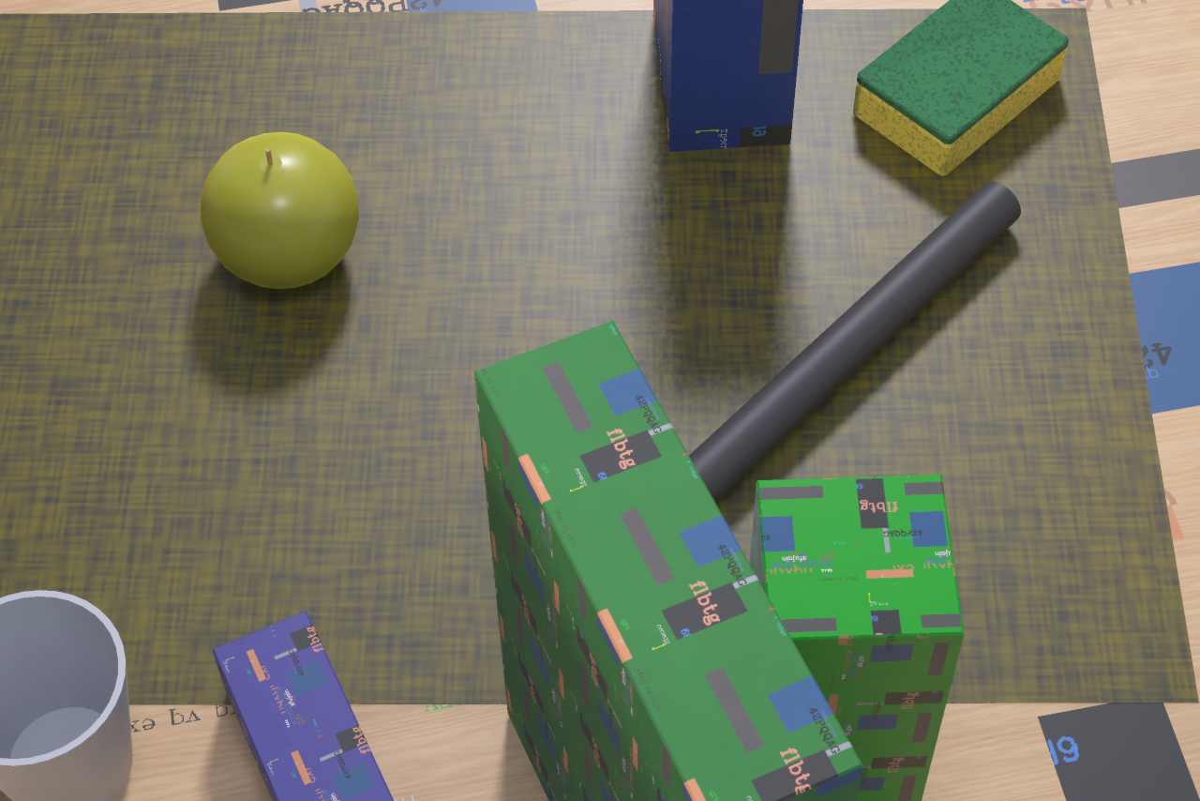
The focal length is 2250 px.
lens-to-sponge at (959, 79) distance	118.1 cm
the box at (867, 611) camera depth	80.3 cm
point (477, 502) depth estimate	107.5 cm
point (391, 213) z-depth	117.5 cm
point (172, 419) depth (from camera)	110.4 cm
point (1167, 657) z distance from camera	102.4 cm
